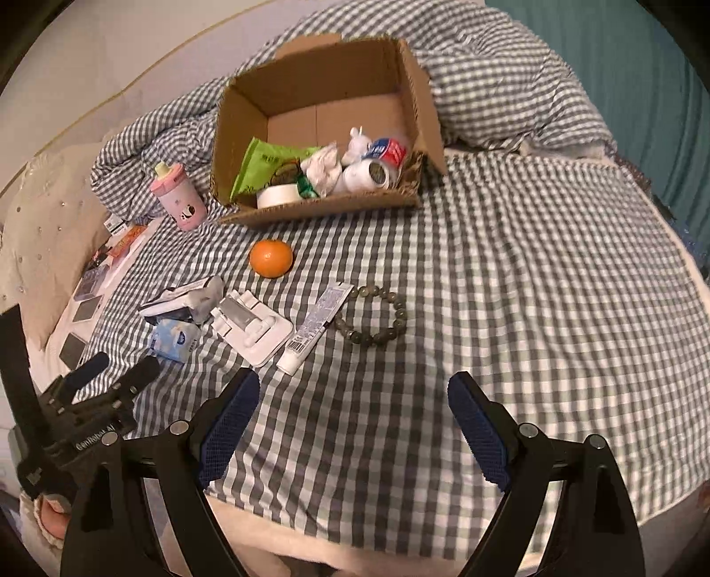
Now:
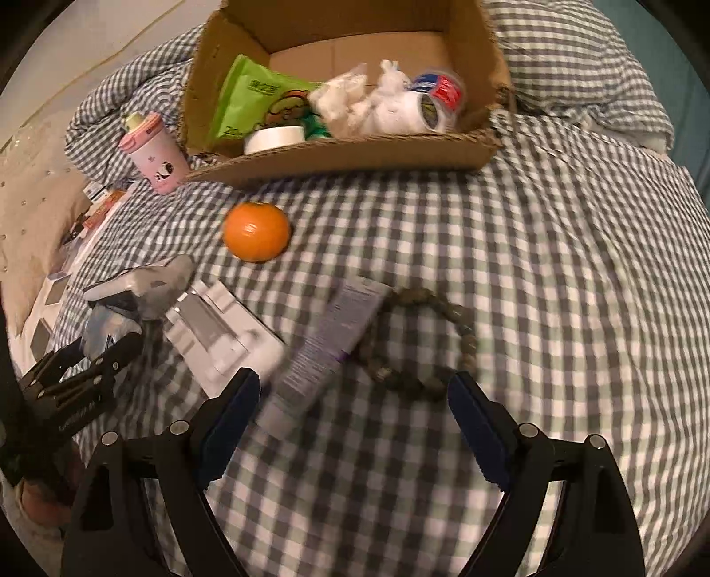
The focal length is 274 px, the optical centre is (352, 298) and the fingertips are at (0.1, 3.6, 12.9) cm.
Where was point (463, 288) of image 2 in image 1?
[399, 283]
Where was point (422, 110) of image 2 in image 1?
[372, 174]
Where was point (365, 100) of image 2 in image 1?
[338, 166]
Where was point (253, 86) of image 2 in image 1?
[263, 159]
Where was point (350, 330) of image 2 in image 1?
[330, 310]
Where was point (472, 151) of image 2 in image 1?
[405, 198]
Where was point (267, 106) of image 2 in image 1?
[273, 171]
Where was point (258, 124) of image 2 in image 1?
[267, 183]
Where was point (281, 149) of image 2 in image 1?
[285, 205]
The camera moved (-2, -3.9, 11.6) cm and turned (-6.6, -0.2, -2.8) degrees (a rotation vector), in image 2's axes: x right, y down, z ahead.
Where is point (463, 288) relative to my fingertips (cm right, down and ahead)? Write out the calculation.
Match in image 1: (399, 283)
Lens distortion: too large to triangulate
Estimated depth ≈ 16.7 cm
Right of the camera ≈ 7.2 cm
Down from the camera ≈ -0.6 cm
From the fingertips = (right, down, depth) - fingertips = (7.2, -0.6, 16.7) - (0.1, 3.6, 12.9) = (7.1, -4.2, 3.8) cm
Would the fingertips close on that exact spot? no
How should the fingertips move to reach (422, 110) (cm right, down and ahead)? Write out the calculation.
Match in image 1: (372, 174)
Lens distortion: too large to triangulate
Estimated depth ≈ 16.4 cm
Right of the camera ≈ 5.2 cm
Down from the camera ≈ -14.1 cm
From the fingertips = (right, down, depth) - fingertips = (5.2, -14.1, 16.4) - (0.1, 3.6, 12.9) = (5.1, -17.7, 3.5) cm
Would the fingertips close on that exact spot? no
